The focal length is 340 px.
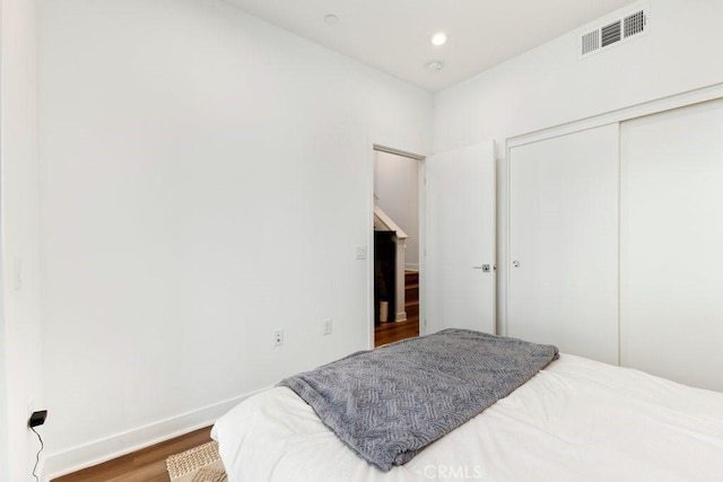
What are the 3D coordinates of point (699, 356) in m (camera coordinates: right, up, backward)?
(2.06, -0.70, -2.04)

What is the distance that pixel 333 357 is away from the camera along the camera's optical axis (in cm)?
285

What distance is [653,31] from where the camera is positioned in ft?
7.09

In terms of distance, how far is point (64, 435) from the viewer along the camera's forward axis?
1726mm

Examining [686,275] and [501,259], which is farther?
[501,259]

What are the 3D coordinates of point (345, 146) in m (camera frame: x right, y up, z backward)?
(-0.14, 0.82, -2.89)

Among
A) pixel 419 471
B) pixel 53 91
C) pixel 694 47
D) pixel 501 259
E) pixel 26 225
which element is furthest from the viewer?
pixel 501 259

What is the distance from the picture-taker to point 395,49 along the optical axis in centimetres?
279

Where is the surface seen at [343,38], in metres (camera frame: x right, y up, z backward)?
(-0.14, 1.60, -2.65)

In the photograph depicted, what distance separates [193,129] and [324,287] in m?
1.47

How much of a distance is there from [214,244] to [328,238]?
35.7 inches

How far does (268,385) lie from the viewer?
2463mm

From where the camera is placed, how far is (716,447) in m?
0.96

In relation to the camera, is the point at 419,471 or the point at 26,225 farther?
the point at 26,225

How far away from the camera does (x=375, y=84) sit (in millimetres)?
3123

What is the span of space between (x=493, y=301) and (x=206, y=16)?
304 centimetres

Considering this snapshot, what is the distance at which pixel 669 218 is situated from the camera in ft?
7.09

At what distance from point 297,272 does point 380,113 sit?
1693mm

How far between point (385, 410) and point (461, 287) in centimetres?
225

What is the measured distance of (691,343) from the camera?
6.77 feet

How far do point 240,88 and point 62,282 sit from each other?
1560mm

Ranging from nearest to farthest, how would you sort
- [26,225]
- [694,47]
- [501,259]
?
[26,225], [694,47], [501,259]
